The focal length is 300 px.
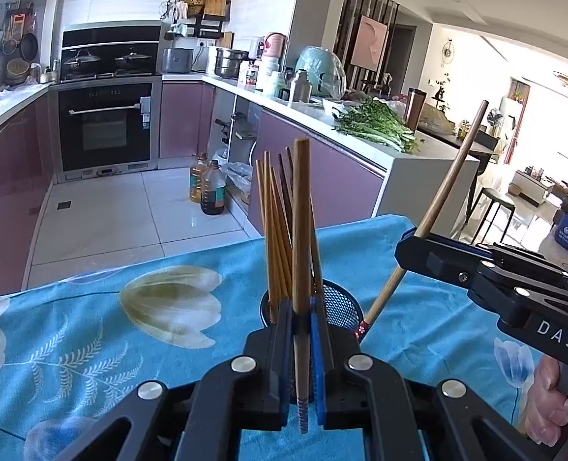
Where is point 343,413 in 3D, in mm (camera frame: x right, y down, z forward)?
(14, 46, 65)

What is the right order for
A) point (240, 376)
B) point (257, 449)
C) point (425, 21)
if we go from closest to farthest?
point (240, 376)
point (257, 449)
point (425, 21)

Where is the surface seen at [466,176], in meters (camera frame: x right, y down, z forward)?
(0.722, -0.215, 1.030)

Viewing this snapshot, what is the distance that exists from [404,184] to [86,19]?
274.8 centimetres

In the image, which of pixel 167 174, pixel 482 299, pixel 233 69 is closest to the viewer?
pixel 482 299

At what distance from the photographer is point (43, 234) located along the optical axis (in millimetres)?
1398

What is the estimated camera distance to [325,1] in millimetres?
1519

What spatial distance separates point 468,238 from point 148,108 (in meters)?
3.061

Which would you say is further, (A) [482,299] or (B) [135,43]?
(B) [135,43]

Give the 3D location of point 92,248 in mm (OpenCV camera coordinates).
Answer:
(-1052, 103, 1417)

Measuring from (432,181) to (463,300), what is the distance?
1.932ft

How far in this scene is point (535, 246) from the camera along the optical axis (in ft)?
9.059

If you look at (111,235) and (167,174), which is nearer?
(111,235)

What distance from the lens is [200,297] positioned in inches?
13.99

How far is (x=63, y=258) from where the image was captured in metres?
1.307

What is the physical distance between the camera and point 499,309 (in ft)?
0.330

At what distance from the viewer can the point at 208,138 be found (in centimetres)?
222.5

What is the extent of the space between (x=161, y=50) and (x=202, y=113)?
29.50 inches

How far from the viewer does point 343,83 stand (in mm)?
1654

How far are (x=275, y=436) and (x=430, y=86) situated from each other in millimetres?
4917

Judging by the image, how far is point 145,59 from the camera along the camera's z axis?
1926mm

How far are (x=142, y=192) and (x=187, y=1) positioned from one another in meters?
1.736
